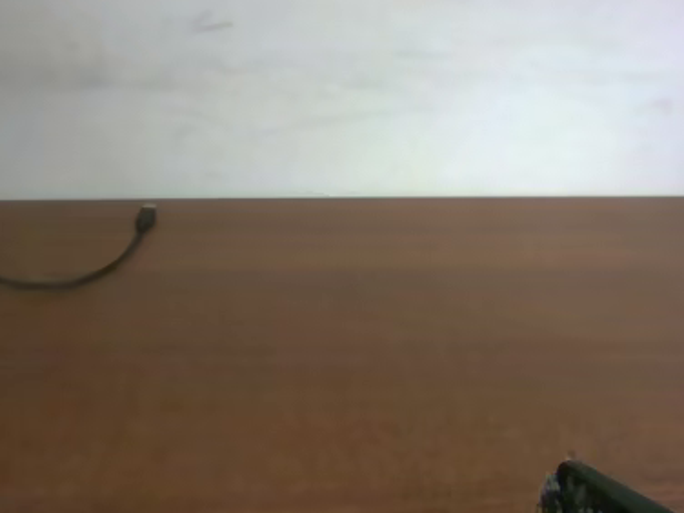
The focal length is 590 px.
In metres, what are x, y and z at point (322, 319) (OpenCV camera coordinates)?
(-0.015, 0.046, 0.436)

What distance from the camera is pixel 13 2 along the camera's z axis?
1.674 ft

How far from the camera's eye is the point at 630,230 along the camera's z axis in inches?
23.60

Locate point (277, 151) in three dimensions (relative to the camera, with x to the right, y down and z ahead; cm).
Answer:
(-6.7, -10.7, 60.5)

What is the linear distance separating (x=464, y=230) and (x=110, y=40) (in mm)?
378

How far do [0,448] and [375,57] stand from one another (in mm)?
456

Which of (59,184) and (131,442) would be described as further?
(59,184)

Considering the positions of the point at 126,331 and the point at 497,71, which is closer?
the point at 126,331

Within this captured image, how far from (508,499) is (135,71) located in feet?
1.574

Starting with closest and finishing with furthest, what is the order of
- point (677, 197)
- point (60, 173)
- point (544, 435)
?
point (544, 435)
point (60, 173)
point (677, 197)

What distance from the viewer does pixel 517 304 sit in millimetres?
468

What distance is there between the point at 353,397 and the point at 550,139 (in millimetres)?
397

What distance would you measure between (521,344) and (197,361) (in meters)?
0.223

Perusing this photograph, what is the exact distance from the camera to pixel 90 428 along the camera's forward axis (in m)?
0.322

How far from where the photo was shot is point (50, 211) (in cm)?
56.9

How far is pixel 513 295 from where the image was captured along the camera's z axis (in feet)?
1.579

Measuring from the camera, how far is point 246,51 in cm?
55.6

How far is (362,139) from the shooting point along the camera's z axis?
61.0cm

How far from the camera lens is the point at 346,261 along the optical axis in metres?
0.513

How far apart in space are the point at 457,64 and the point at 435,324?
27.9 centimetres

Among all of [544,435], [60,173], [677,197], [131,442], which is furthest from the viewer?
[677,197]

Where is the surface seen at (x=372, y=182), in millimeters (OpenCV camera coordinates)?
(30, -77, 634)

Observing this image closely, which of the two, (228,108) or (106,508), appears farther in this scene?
(228,108)
